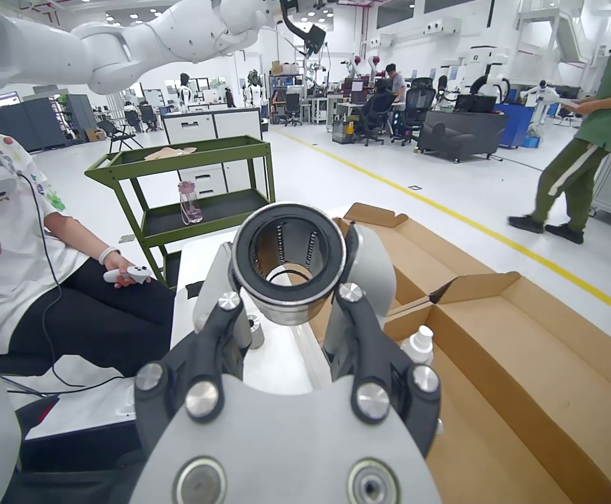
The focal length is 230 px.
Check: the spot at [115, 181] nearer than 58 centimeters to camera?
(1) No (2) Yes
1
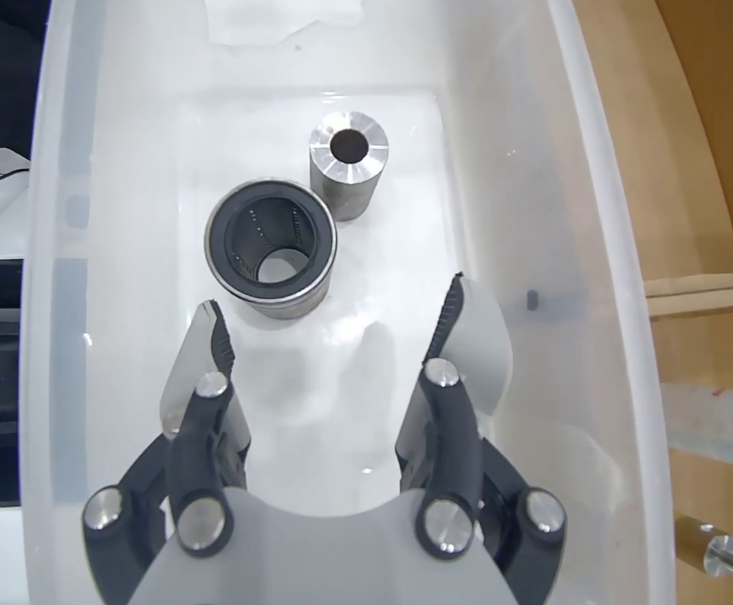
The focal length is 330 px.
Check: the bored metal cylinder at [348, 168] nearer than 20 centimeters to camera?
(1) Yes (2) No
1
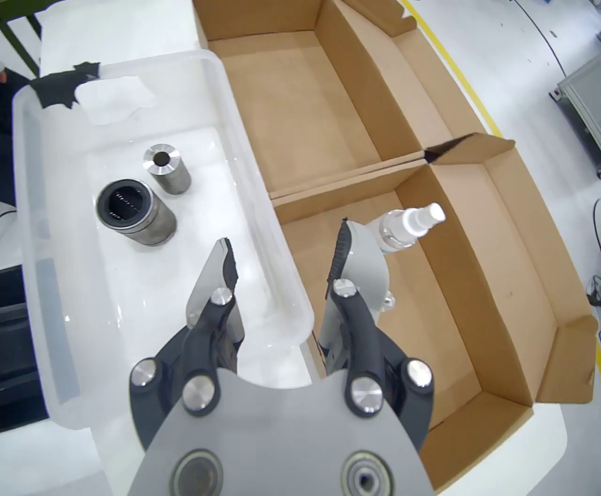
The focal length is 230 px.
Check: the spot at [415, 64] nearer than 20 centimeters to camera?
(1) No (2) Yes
1
